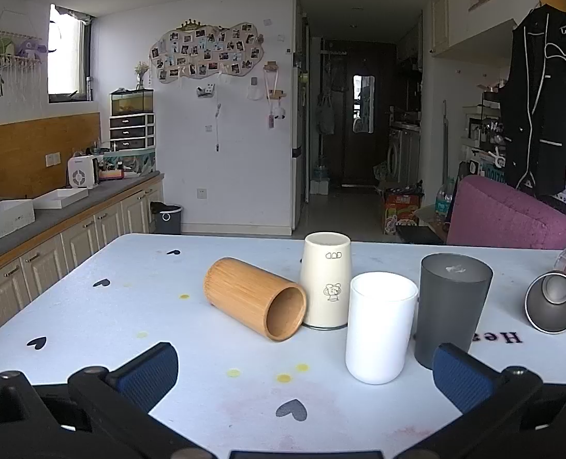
Operator: What's the distance from my viewpoint to the surface at (439,26) (m)?
Robot: approximately 2.11 meters
Operator: Let me know the depth of the counter located at (80,203). In m, please.
Robot: approximately 1.95 meters
Operator: I need to know if the surface at (62,203) is closer than 0.8 meters to the camera. Write 1 for yes and 0 for no.
Robot: 0
Operator: distance from camera to the surface at (94,41) (m)?
Robot: approximately 2.60 meters
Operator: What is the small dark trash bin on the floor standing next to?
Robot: The row of cabinets
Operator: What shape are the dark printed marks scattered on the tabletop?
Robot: They are heart-shaped.
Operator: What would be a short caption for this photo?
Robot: Robot gripper facing cups on a table
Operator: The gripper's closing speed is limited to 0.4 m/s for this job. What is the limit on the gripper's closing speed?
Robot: The gripper's closing speed is limited to 0.4 m/s.
